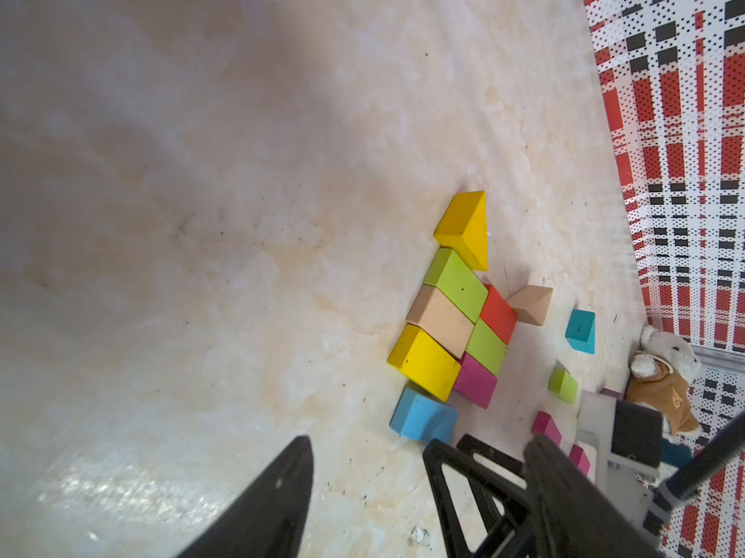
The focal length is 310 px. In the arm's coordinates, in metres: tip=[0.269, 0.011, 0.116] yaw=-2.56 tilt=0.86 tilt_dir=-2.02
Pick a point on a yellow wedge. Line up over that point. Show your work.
Yellow wedge: pixel (465, 231)
Spot straight below the gripper: (283, 365)
Offset right in the image ≈ 0.115 m
Offset up in the image ≈ 0.071 m
Image right, in the arm's axes = (cos(yaw), sin(yaw)) = (cos(-2.56), sin(-2.56)) = (-0.836, -0.549)
Image up, in the arm's axes = (-sin(yaw), cos(yaw)) = (0.549, -0.836)
Move = offset right × image right + offset up × image up = 0.115 × (-0.836, -0.549) + 0.071 × (0.549, -0.836) = (-0.057, -0.122) m
New position = tip + move = (0.269, 0.011) + (-0.057, -0.122) = (0.212, -0.111) m
Length of the move = √((-0.057)² + (-0.122)²) = 0.135 m
Already lined up (within 0.02 m)? 0.135 ≥ 0.02, so no
